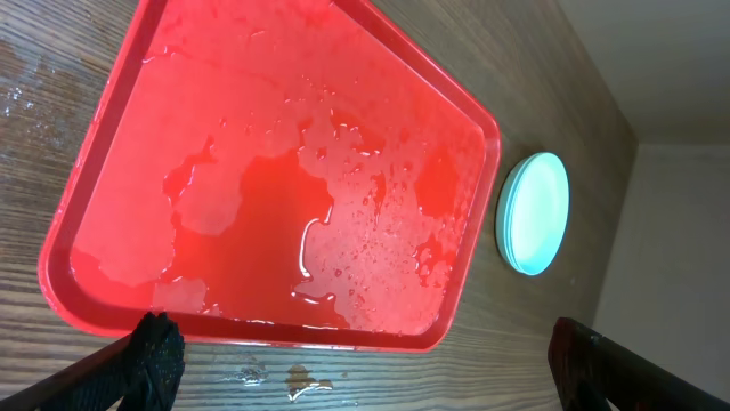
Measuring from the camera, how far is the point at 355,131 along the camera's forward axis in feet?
1.12

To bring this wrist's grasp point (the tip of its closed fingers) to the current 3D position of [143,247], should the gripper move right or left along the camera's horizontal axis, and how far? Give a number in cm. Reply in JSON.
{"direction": "left", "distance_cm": 14.6}

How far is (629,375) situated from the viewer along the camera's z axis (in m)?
0.07

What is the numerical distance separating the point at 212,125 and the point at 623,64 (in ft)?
2.35

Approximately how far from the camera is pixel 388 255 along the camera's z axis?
15.46 inches

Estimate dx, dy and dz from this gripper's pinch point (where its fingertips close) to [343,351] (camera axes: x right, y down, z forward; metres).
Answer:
(-0.021, 0.113, 0.280)

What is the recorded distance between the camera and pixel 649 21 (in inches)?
21.73

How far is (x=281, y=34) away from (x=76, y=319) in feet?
0.77

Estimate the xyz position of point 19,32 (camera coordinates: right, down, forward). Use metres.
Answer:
(-0.183, -0.092, 0.195)

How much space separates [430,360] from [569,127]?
0.46 meters

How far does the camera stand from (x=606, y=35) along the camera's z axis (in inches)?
23.57

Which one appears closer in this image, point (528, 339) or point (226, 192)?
point (226, 192)

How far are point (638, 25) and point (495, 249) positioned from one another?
0.41m

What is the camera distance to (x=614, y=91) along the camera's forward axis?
731 millimetres

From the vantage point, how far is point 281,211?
0.31 metres

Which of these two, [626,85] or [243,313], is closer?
[243,313]

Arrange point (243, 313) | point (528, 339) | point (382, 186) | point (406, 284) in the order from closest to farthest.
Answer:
point (243, 313) → point (382, 186) → point (406, 284) → point (528, 339)

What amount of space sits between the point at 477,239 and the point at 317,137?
25.6 centimetres

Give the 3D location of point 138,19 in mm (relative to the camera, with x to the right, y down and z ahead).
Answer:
(-135, -111, 219)

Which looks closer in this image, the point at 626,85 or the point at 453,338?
the point at 453,338

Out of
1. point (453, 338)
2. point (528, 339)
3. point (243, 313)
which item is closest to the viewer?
point (243, 313)

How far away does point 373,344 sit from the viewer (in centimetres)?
38.6

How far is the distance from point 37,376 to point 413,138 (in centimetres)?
34.8

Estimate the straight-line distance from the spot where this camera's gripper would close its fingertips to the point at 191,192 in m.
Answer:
0.21

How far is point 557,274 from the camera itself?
2.266 feet

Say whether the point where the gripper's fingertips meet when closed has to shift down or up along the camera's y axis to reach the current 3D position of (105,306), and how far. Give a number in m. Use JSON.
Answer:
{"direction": "down", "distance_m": 0.030}

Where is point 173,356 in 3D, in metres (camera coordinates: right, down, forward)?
(-0.048, 0.038, 0.093)
